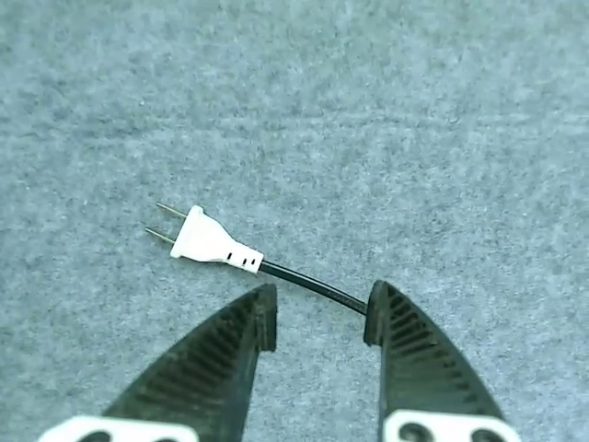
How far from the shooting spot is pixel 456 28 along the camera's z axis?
0.19 metres

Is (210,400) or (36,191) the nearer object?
(210,400)

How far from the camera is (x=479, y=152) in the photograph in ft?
0.67

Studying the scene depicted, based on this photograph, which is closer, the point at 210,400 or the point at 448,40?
the point at 210,400

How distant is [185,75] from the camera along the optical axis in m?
0.18

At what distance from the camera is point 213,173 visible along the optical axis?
0.19 meters

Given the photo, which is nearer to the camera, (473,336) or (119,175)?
(119,175)

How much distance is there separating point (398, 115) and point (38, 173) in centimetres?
16.2

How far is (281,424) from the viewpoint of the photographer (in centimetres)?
21.7

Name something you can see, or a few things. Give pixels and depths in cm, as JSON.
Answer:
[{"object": "carpet", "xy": [414, 110], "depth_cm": 19.6}, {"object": "white plug", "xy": [210, 241], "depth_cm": 18.4}]

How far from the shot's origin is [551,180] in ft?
0.69

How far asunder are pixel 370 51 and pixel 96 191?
13.8 centimetres

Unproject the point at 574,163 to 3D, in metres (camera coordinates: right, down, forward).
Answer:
(0.136, -0.029, 0.211)

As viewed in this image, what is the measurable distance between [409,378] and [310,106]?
0.13 metres

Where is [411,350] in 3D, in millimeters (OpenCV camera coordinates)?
(25, 30, 98)

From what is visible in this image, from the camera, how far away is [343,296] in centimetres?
20.4

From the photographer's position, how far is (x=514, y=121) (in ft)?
0.67

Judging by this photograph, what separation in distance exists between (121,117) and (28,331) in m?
0.11
